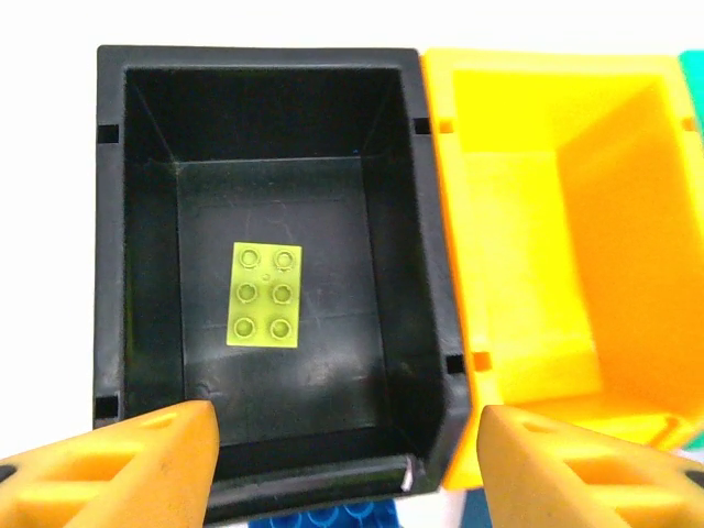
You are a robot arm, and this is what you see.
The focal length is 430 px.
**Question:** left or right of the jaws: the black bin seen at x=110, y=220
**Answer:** Looks like left.

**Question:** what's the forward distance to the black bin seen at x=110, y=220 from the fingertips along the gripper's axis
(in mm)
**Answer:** About 63 mm along the axis.

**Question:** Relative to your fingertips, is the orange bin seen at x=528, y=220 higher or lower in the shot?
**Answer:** The orange bin seen at x=528, y=220 is higher in the shot.

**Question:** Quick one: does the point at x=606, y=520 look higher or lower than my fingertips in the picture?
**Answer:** The point at x=606, y=520 is lower in the picture.

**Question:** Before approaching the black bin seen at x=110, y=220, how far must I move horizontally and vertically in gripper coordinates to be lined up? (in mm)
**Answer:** Shift 78 mm left and 24 mm up.

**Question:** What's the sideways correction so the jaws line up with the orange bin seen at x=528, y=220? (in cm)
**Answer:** 10.4 cm right.

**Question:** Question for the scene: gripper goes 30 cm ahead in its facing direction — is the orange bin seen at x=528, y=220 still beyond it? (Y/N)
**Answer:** N

